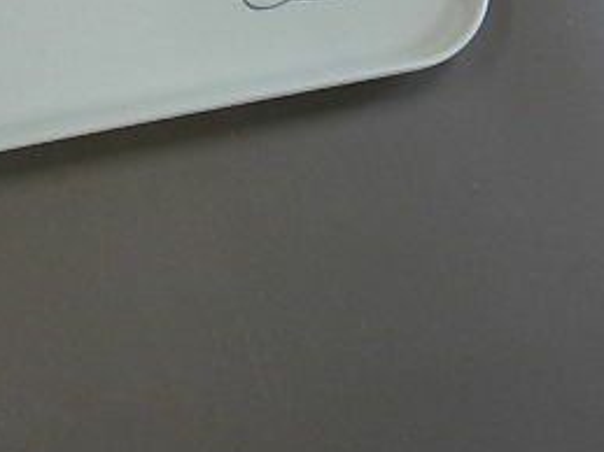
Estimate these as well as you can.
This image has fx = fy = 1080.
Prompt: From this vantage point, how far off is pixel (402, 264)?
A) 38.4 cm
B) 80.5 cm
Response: A) 38.4 cm

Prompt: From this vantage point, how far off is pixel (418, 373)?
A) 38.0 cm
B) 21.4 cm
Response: A) 38.0 cm

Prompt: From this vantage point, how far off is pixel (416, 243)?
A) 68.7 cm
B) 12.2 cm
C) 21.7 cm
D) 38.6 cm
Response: D) 38.6 cm

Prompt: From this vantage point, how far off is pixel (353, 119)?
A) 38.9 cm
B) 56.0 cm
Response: A) 38.9 cm

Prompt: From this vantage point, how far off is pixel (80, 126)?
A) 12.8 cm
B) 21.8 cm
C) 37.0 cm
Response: C) 37.0 cm

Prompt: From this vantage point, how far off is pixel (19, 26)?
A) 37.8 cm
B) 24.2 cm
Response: A) 37.8 cm

